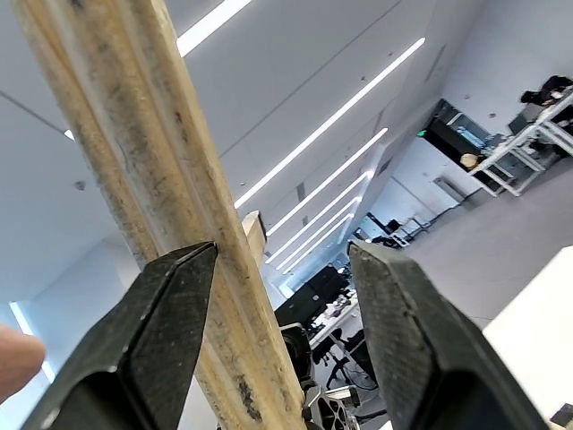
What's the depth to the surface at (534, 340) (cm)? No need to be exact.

44 centimeters

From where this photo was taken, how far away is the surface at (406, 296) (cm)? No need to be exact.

6 centimeters

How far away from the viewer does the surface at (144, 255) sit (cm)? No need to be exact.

11 centimeters

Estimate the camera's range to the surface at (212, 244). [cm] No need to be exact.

9 centimeters

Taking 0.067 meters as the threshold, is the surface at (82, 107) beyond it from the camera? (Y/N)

Y

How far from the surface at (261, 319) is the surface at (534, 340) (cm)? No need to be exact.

55 centimeters

